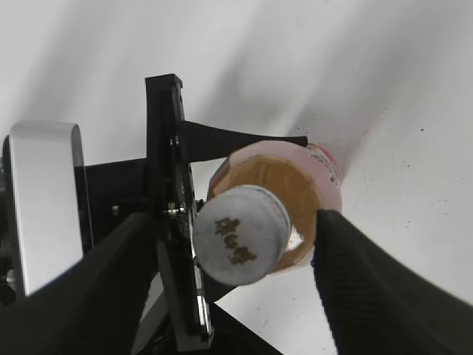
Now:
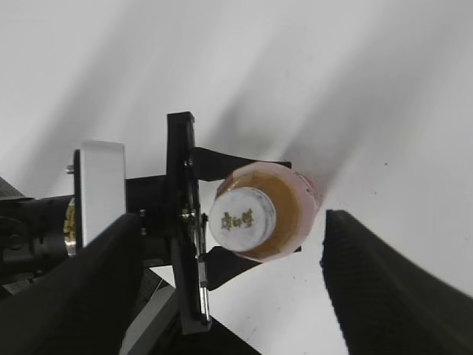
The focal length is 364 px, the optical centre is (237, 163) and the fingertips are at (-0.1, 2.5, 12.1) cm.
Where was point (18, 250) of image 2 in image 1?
out of view
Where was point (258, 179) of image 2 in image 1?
[262, 169]
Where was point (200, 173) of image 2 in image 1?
[189, 155]
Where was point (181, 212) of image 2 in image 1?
[167, 207]
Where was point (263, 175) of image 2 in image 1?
[270, 162]
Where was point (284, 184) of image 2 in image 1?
[299, 174]
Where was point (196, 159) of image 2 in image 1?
[184, 138]
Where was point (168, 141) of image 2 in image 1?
[148, 114]
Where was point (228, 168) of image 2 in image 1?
[227, 147]
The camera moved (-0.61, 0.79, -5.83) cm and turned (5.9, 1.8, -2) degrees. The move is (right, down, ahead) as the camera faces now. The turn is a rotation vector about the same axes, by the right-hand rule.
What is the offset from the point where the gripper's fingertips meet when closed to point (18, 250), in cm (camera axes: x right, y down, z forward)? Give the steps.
Match in image 1: out of view, so can't triangulate
Estimated depth ≈ 24.9 cm
Right of the camera ≈ -14.8 cm
Down from the camera ≈ 5.9 cm
Offset = (right, down, depth) − fingertips = (-14.8, 5.9, 24.9) − (-0.1, 2.5, 12.1) = (-14.7, 3.4, 12.8) cm
Between the fingers? no
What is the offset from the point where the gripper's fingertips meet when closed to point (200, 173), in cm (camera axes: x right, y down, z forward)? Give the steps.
Match in image 1: (189, 155)
Lens distortion: small
With the camera's turn undone = (189, 155) rotated by (-5.9, -1.8, 2) degrees = (177, 191)
Shift in x = 177 − 200 = -23 px
Pixels from centre = 177 − 237 = -60 px
Depth = (focal length × move right − pixels from centre × move ahead) ÷ shift = (364 × (-0.61) − (-60) × (-5.83)) ÷ (-23) = (-222.04 − 349.8) ÷ (-23) = -571.84 ÷ (-23) = 24.9 cm
Right of the camera = (x − centre x) × depth ÷ focal length = (200 − 237) × 24.9 ÷ 364 = -2.5 cm
Down from the camera = (y − centre y) × depth ÷ focal length = (173 − 163) × 24.9 ÷ 364 = 0.7 cm
Offset = (right, down, depth) − fingertips = (-2.5, 0.7, 24.9) − (-0.1, 2.5, 12.1) = (-2.4, -1.8, 12.8) cm
Between the fingers? no
